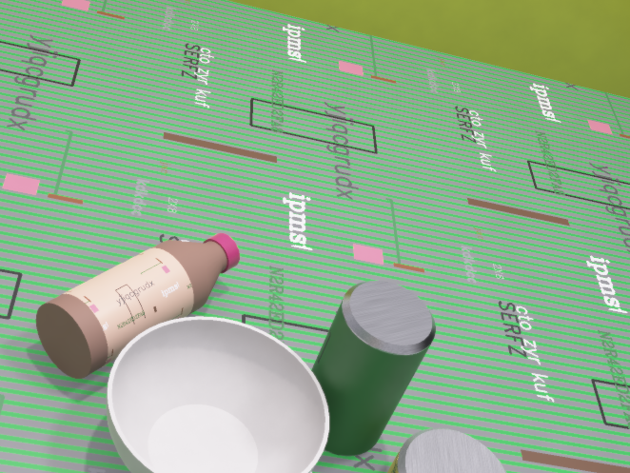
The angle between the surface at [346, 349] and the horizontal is 90°.
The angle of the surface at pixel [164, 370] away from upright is 38°.
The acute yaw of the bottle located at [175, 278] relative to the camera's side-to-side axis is 50°.
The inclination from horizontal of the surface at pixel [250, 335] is 86°.
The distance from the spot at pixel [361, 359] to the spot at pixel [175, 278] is 15.9 cm.
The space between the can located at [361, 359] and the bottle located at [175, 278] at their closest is 9.8 cm.
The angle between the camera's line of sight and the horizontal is 39°.
